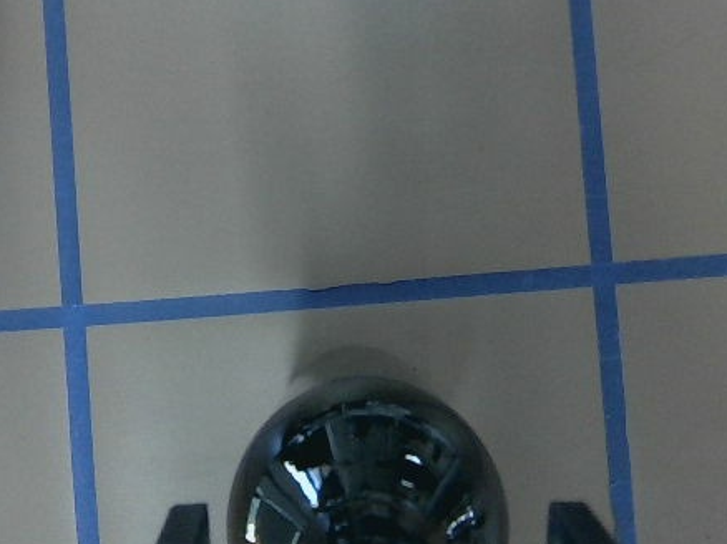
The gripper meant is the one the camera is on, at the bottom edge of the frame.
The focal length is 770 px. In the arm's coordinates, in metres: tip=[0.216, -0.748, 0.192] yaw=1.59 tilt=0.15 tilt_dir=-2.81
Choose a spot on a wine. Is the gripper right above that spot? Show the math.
Wine: at (367, 501)
Going straight down, the gripper lands at: (372, 506)
Gap right in the image: about -0.002 m
Gap up in the image: about 0.001 m
Image right, in the arm's axes = (cos(yaw), sin(yaw)) = (cos(1.59), sin(1.59)) = (-0.019, 1.000)
Image up, in the arm's axes = (-sin(yaw), cos(yaw)) = (-1.000, -0.019)
Move = gap right * image right + gap up * image up = -0.002 * (-0.019, 1.000) + 0.001 * (-1.000, -0.019) = (-0.001, -0.002) m
New position = tip + move = (0.216, -0.748) + (-0.001, -0.002) = (0.215, -0.750) m
Length of the move = sqrt((-0.001)^2 + (-0.002)^2) = 0.002 m
Lined up (within 0.02 m)? 0.002 < 0.02, so yes
